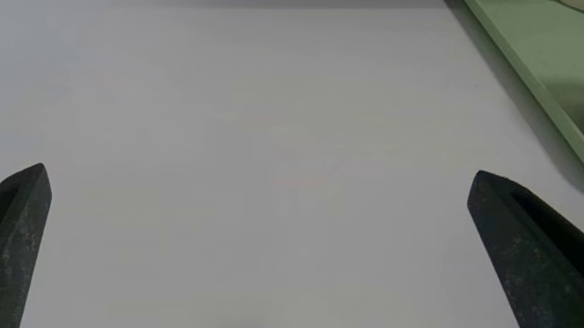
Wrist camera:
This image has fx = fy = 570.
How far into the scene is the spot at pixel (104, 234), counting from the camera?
0.238 meters
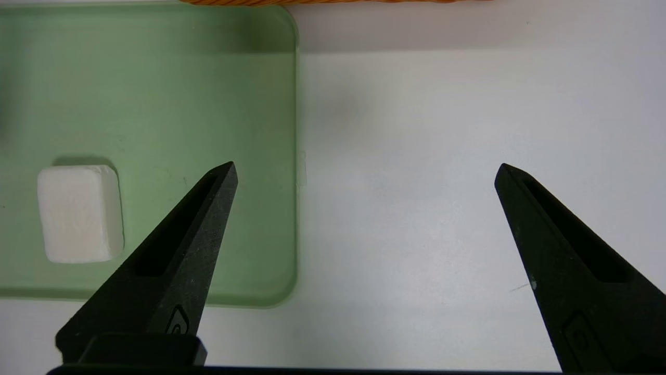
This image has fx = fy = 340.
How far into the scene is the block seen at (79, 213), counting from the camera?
0.290 meters
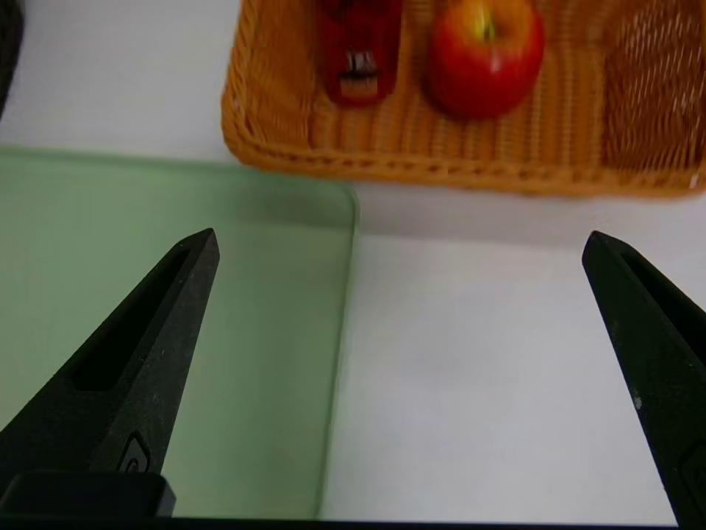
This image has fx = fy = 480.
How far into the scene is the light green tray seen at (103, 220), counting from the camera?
0.375 meters
